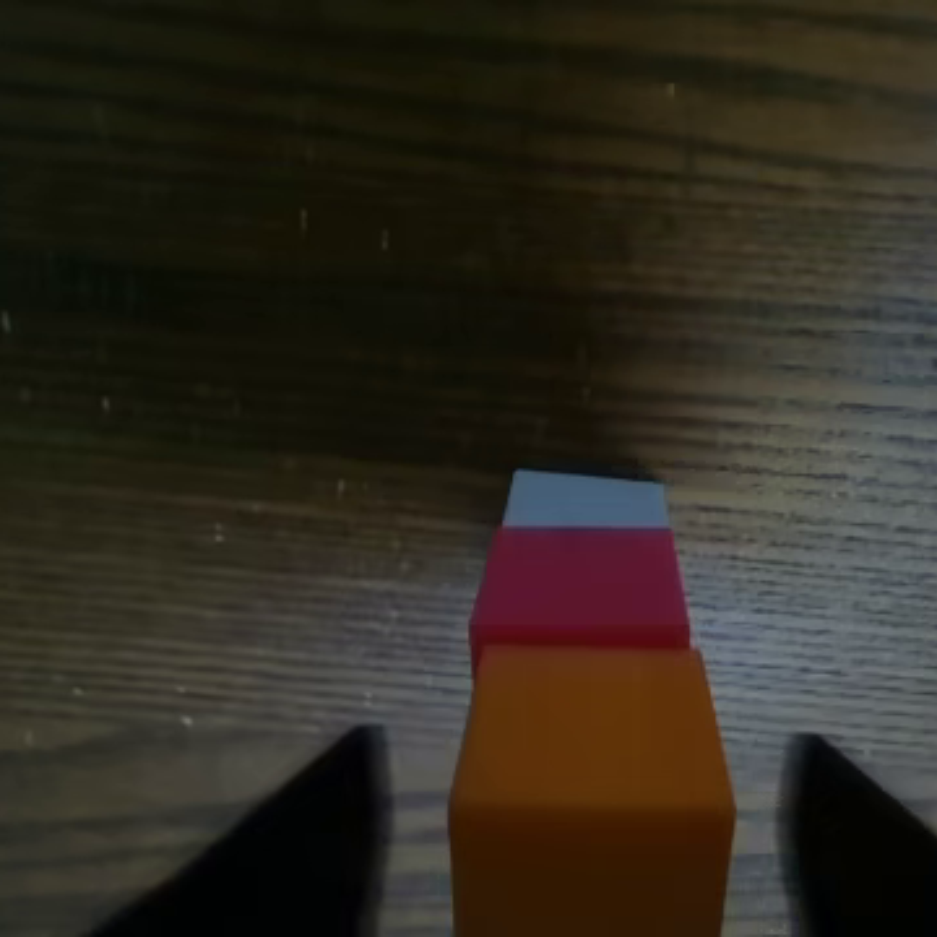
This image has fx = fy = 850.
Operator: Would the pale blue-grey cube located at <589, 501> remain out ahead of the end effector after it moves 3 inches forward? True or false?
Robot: False.
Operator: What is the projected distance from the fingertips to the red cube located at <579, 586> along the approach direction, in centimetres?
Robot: 1.9 centimetres.
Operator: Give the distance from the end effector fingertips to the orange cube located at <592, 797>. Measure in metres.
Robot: 0.022 metres.
